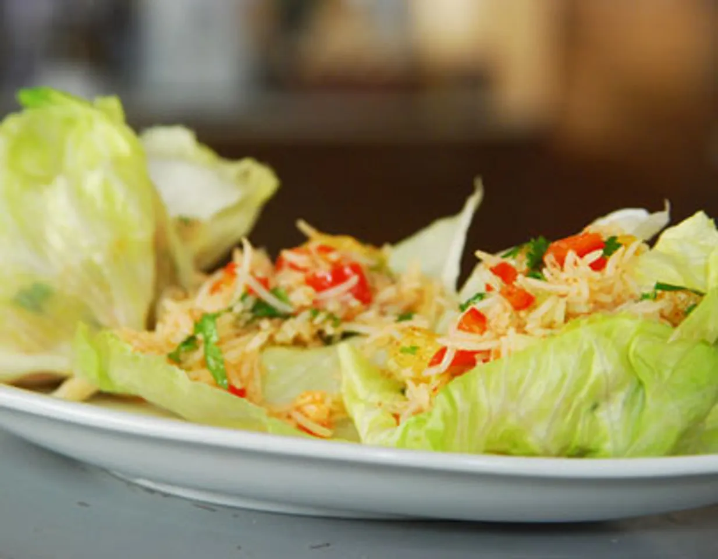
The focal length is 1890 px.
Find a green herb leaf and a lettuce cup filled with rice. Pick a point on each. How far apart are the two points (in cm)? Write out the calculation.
Green herb leaf: at (212, 347), depth ~ 55.1 cm
Lettuce cup filled with rice: at (280, 328), depth ~ 57.6 cm
Gap across the image ~ 2.0 cm
Depth gap = 57.6 - 55.1 = 2.5 cm
Distance = sqrt(gap across the image**2 + depth gap**2) = sqrt(2.0**2 + 2.5**2) = 3.2 cm
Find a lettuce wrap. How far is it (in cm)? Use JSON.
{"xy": [277, 363], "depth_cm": 56.2}
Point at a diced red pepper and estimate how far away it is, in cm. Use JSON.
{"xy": [340, 279], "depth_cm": 58.6}
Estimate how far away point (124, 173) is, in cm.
60.8
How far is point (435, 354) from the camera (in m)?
0.514
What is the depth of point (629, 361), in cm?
48.6
